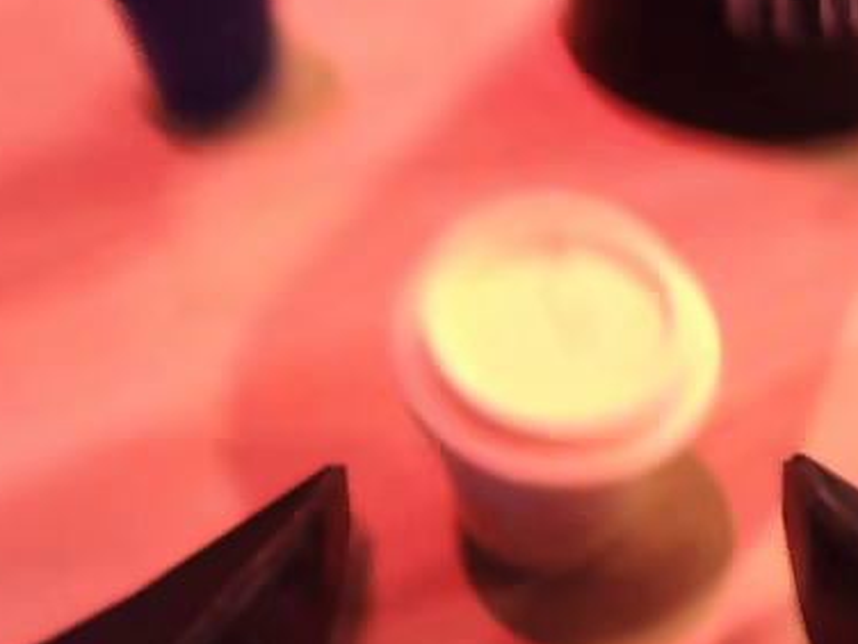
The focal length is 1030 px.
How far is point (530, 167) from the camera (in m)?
0.192
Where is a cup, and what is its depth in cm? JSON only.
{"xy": [555, 341], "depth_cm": 11.3}
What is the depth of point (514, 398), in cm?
10.8
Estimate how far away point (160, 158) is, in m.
0.191
